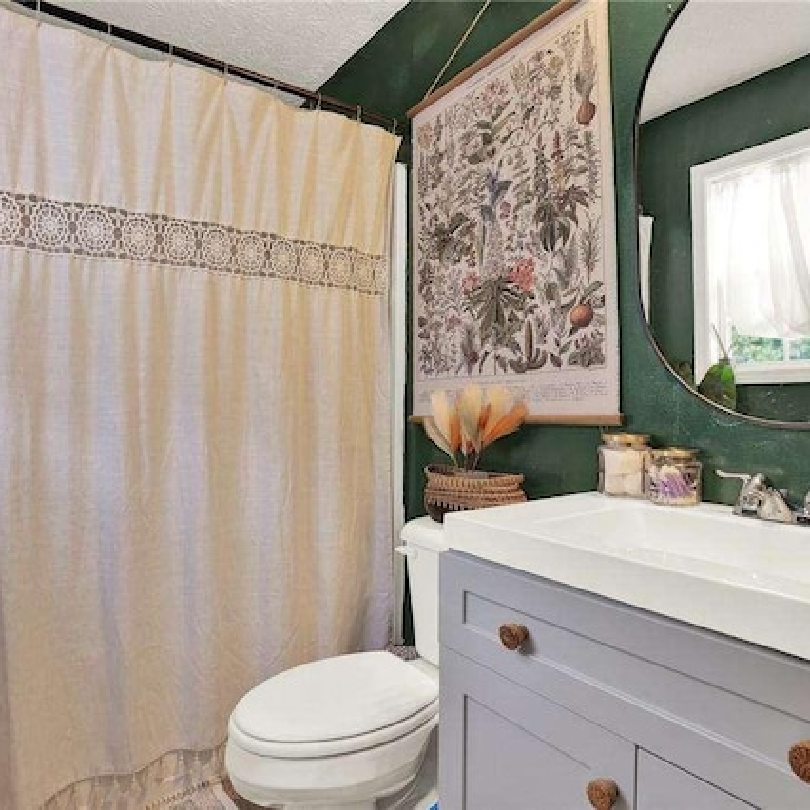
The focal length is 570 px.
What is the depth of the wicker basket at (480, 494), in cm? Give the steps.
Edge pixels: (423, 494), (524, 481)
Physical span ~ 26.1 cm
Apparent span = sqrt((524 - 423)**2 + (494 - 481)**2) = 102 px
Depth = focal length * physical span / apparent span = 570 * 26.1 / 102 = 145.9 cm
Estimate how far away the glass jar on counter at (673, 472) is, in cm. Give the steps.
Edge pixels: (673, 446), (673, 506)
Physical span ~ 11.9 cm
Apparent span = 506 - 446 = 60 px
Depth = focal length * physical span / apparent span = 570 * 11.9 / 60 = 113.0 cm
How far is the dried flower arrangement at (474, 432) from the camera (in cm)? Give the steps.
Edge pixels: (438, 448), (503, 387)
Physical span ~ 23.5 cm
Apparent span = sqrt((503 - 438)**2 + (448 - 387)**2) = 89 px
Depth = focal length * physical span / apparent span = 570 * 23.5 / 89 = 150.5 cm
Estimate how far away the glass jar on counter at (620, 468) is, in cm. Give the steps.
Edge pixels: (623, 431), (623, 497)
Physical span ~ 14.3 cm
Apparent span = 497 - 431 = 66 px
Depth = focal length * physical span / apparent span = 570 * 14.3 / 66 = 123.5 cm
